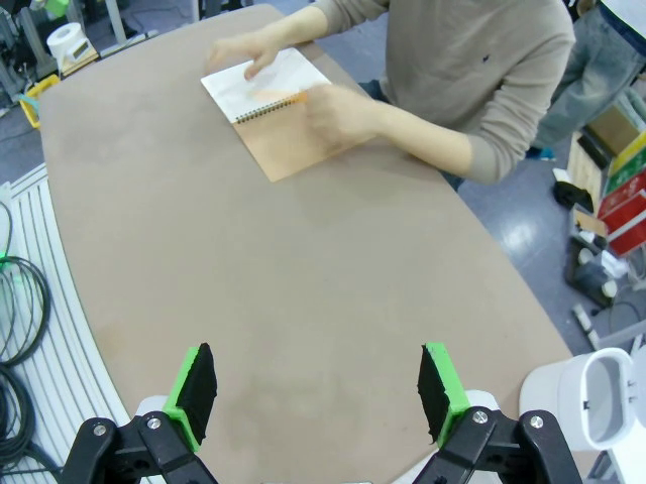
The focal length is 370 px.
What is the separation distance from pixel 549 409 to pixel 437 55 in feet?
2.037

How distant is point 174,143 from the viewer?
1.840 feet

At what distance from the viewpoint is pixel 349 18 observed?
0.694m

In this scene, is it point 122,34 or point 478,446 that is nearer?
point 478,446

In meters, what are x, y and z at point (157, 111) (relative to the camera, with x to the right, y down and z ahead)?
(-0.299, -0.252, 0.587)

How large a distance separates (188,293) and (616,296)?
2.200 metres

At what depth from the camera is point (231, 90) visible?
0.618 metres

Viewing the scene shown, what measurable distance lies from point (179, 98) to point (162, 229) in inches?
10.75

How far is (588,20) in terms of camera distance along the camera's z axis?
110.8 cm

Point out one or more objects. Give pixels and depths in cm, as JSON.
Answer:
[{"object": "notebook", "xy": [289, 150], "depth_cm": 58.0}]

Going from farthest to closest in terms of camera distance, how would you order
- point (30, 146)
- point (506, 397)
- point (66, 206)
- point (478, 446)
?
1. point (30, 146)
2. point (66, 206)
3. point (506, 397)
4. point (478, 446)

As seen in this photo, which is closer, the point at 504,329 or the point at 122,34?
the point at 504,329

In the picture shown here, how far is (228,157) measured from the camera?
1.843 ft

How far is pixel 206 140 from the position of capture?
0.571 metres

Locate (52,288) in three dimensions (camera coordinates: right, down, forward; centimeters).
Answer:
(-52.4, 7.4, 57.4)

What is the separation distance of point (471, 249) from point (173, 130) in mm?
534

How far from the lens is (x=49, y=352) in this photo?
526 millimetres

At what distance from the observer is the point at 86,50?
135.5 centimetres
